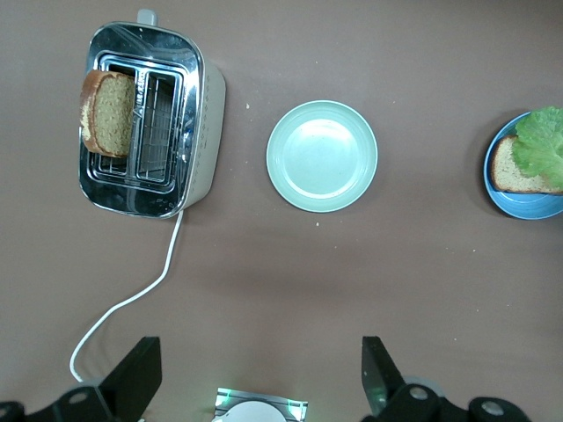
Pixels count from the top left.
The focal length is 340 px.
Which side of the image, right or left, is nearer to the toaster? left
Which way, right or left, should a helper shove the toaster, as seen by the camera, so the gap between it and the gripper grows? left
